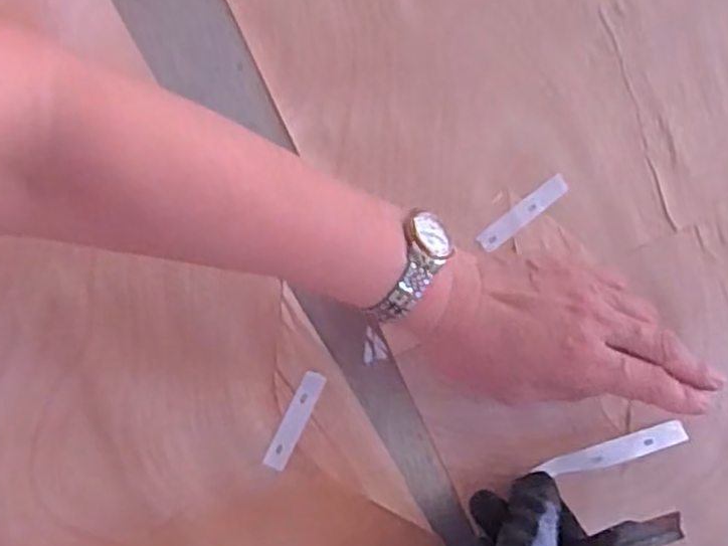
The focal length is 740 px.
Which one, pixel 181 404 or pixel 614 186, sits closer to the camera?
pixel 181 404

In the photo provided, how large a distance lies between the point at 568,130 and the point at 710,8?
132 millimetres

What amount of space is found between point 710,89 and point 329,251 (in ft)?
1.00

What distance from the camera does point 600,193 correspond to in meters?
0.48

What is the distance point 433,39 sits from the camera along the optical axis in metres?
0.48

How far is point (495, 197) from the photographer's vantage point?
18.68 inches

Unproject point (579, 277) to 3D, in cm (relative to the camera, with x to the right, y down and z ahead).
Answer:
(11.4, 0.2, 40.8)

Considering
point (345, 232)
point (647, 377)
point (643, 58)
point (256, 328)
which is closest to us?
point (345, 232)

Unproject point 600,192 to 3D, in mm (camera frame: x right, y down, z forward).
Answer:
(148, -51, 484)

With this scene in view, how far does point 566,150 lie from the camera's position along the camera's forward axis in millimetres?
485

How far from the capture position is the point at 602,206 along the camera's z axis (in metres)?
0.48

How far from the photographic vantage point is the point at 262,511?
0.43 metres

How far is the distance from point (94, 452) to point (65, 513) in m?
0.04

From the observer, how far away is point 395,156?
46.4 cm

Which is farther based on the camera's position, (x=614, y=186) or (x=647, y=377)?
(x=614, y=186)

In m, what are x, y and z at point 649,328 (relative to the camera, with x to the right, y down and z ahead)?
(0.149, 0.029, 0.407)

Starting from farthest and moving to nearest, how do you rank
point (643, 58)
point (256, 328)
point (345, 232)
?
point (643, 58) > point (256, 328) > point (345, 232)

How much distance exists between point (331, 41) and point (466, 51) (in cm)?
8.7

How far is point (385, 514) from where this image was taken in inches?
17.13

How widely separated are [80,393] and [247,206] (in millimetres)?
188

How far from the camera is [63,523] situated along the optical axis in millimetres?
416

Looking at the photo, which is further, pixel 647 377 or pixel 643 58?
pixel 643 58

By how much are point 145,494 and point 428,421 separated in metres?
0.17
